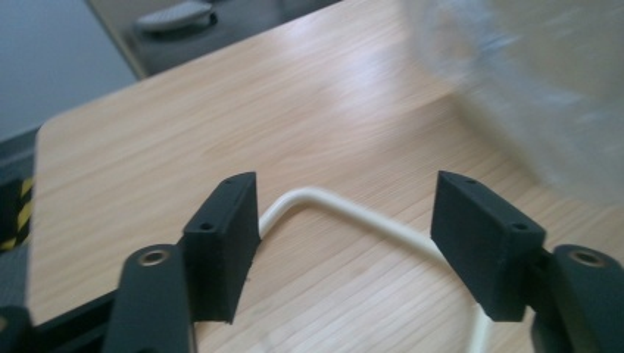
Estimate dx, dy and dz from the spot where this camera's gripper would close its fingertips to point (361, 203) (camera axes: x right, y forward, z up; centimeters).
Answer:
(2.8, 13.7, -1.4)

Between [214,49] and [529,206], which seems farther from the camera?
[214,49]

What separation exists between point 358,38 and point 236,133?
0.21 meters

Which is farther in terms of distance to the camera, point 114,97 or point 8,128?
point 8,128

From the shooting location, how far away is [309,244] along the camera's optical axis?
0.767 feet

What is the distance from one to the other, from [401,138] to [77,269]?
0.939 ft

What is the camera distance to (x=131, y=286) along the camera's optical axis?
60 mm

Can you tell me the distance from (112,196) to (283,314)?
0.649 ft

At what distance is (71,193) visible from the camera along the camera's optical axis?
299 mm

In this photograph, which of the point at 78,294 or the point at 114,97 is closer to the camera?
the point at 78,294

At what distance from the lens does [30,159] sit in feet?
4.11

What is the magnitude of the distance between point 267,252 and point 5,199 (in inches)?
55.16

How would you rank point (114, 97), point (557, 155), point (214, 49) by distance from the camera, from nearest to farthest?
point (557, 155) < point (114, 97) < point (214, 49)

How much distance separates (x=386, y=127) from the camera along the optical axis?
0.30m

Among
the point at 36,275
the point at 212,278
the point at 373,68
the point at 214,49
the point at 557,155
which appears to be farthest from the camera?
the point at 214,49

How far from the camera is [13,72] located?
1.14m

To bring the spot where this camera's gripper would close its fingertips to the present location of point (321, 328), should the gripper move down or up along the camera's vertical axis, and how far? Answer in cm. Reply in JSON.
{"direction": "down", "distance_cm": 8.7}

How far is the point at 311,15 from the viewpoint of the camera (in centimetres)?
46.3

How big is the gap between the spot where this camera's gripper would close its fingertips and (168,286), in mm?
67

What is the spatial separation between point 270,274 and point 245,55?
0.997ft

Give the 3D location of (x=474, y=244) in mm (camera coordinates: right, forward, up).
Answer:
(42, 84, -18)

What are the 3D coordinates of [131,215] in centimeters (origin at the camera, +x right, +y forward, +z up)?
(-15.6, 27.3, -3.3)

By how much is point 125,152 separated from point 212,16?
5.822 feet

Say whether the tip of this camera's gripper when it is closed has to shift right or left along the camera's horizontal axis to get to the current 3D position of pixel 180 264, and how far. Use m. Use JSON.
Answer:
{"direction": "left", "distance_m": 0.037}

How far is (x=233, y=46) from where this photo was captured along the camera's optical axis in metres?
0.44

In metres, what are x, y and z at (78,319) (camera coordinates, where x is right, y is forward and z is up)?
(-0.046, 0.063, -0.028)

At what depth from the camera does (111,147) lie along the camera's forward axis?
13.13 inches
